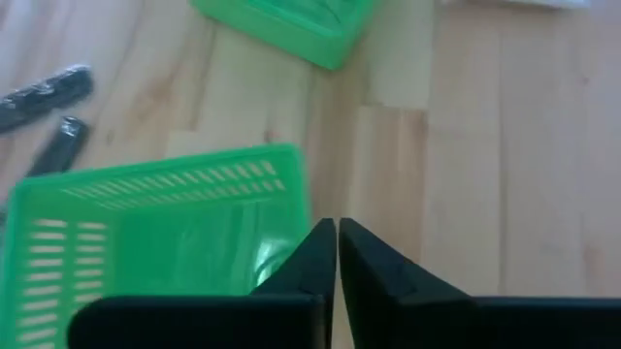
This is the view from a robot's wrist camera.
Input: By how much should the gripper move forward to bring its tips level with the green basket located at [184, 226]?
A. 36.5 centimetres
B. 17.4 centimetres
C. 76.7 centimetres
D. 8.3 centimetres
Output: D. 8.3 centimetres
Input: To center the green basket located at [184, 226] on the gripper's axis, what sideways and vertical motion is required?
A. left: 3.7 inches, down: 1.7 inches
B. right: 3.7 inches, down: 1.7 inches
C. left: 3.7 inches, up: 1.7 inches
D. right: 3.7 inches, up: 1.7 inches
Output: A. left: 3.7 inches, down: 1.7 inches
